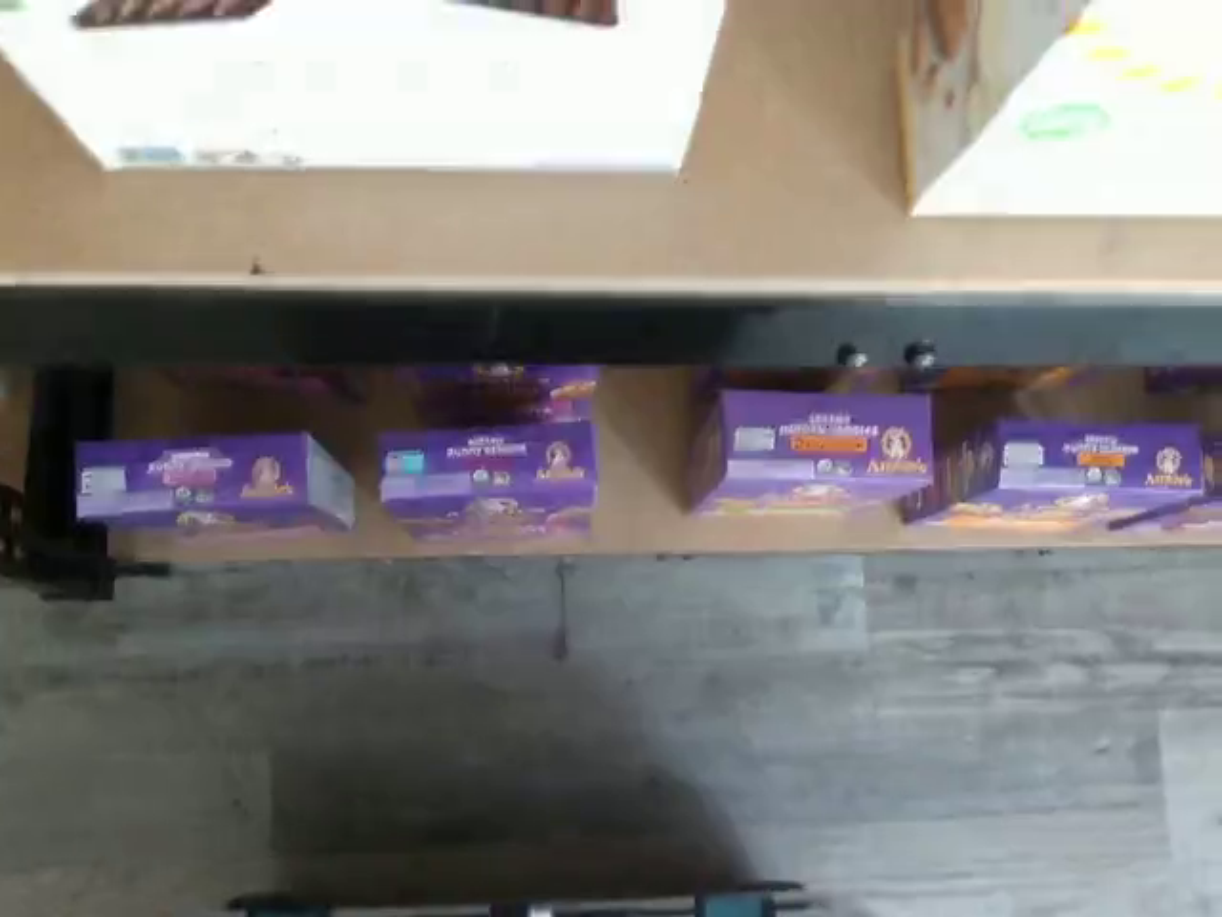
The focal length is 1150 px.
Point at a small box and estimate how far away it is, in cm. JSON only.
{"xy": [489, 482], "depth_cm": 73.4}
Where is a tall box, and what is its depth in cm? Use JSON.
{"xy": [163, 85], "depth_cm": 24.4}
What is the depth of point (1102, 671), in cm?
102.5
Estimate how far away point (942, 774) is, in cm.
100.1
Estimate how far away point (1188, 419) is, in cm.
96.4
